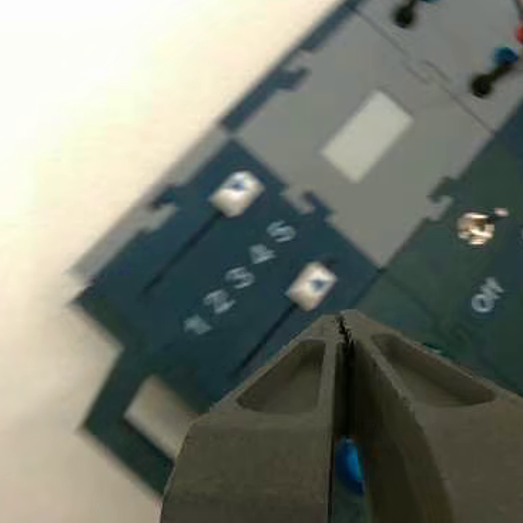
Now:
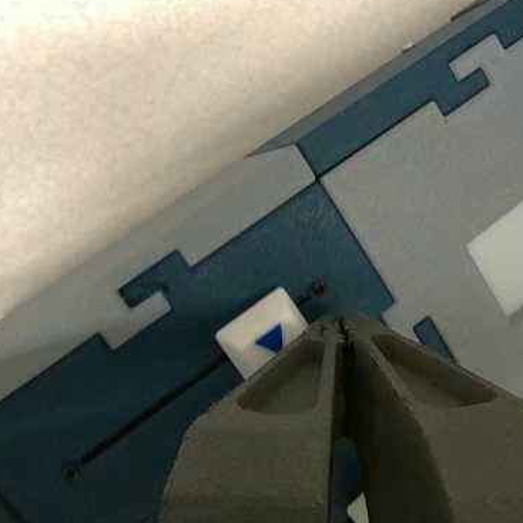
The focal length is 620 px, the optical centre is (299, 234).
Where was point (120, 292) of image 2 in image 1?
[150, 206]
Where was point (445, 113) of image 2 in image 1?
[288, 91]
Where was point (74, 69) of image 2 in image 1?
[109, 142]
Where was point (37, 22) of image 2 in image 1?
[84, 123]
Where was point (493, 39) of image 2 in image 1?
[302, 50]
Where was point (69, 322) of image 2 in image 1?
[129, 224]
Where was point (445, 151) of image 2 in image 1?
[294, 109]
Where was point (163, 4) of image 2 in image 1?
[149, 97]
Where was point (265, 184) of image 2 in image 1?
[207, 143]
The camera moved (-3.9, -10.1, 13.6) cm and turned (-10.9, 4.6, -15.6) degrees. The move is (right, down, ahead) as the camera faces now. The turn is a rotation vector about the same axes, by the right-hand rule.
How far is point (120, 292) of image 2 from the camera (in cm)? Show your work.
Same point in image 1: (150, 206)
Lens distortion: small
Without the rotation = (150, 206) rotated by (10.9, -4.6, 15.6) degrees = (121, 36)
Disparity in y = 36 - 292 = -256 px
Pixels from centre = 36 - 234 = -198 px
Depth = (focal length × move down - pixels from centre × move ahead) / disparity = (620 × (-10.1) - (-198) × 13.6) / (-256) = (-6262 - (-2692.8)) / (-256) = -3569.2 / (-256) = 13.9 cm
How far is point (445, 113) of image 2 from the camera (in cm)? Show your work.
Same point in image 1: (288, 91)
Lens distortion: small
Without the rotation = (288, 91) rotated by (10.9, -4.6, 15.6) degrees = (295, -44)
Disparity in y = -44 - 113 = -157 px
Pixels from centre = -44 - 234 = -278 px
Depth = (focal length × move down - pixels from centre × move ahead) / disparity = (620 × (-10.1) - (-278) × 13.6) / (-157) = (-6262 - (-3780.8)) / (-157) = -2481.2 / (-157) = 15.8 cm
